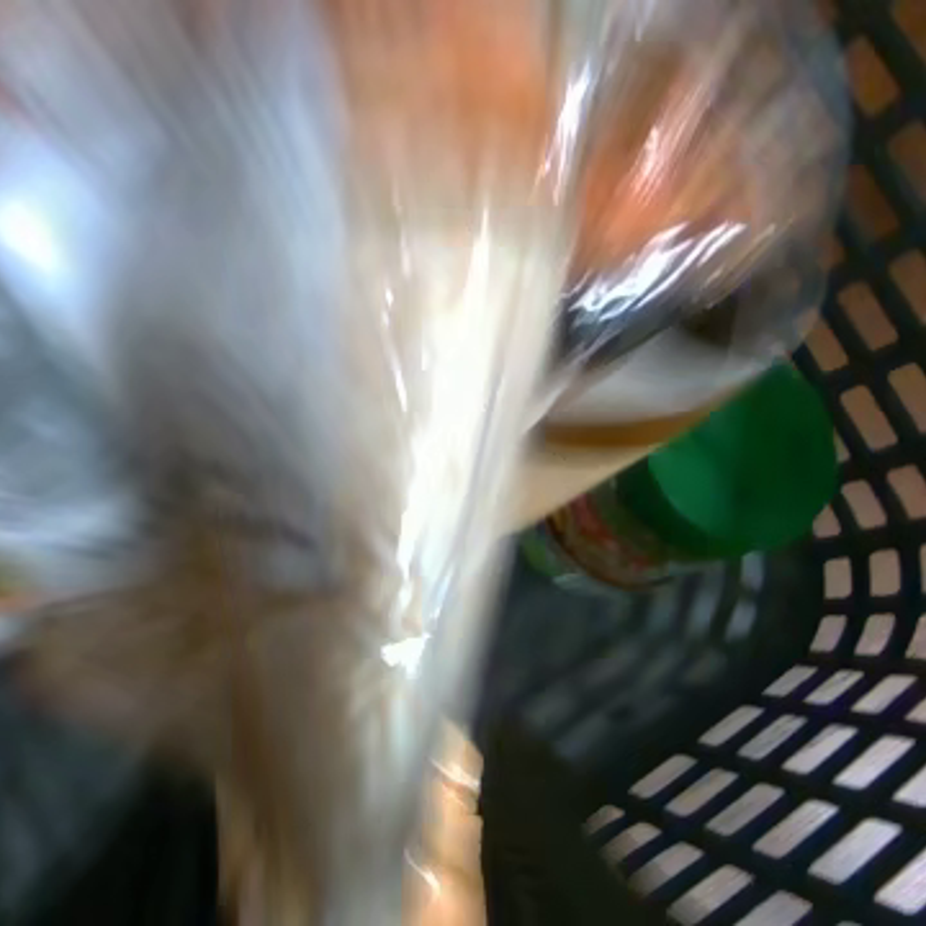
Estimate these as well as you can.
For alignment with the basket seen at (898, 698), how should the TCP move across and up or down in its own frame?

Move the gripper 17.3 centimeters to the right and 12.0 centimeters down.

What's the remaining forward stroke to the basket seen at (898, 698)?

14.5 centimeters ahead.

